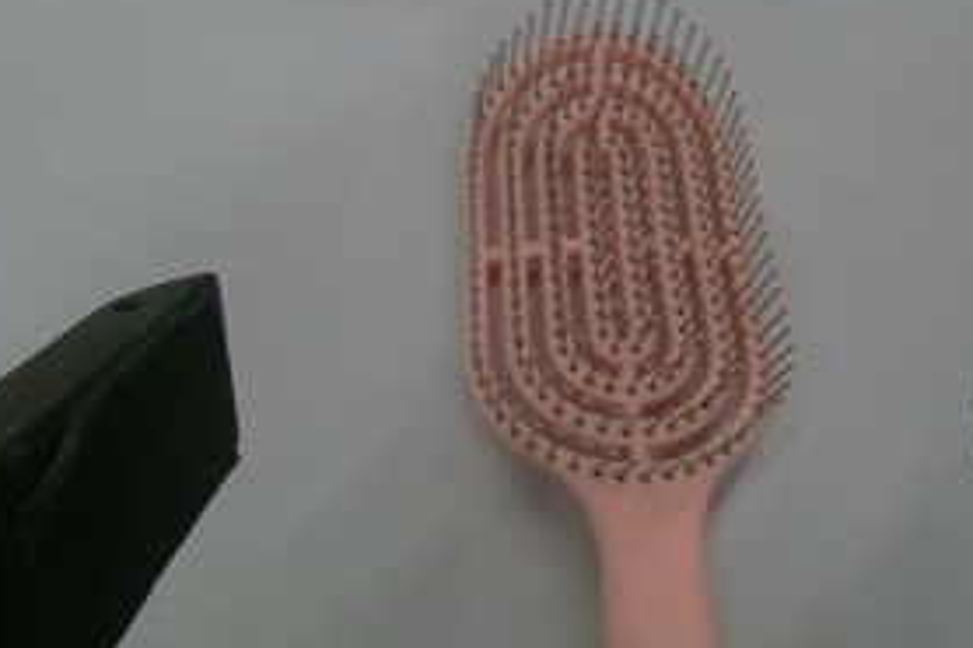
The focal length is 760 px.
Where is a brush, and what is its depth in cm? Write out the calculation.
Location: (621, 302)
Edge pixels: (467, 346), (789, 346)
Size in pixels = 789 − 467 = 322 px
Actual size ≈ 8.0 cm
Depth = focal length × actual size / size in pixels = 760 × 8.0 / 322 = 18.9 cm
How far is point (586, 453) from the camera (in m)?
0.16
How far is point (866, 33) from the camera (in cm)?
23.4
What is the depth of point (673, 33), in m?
0.23
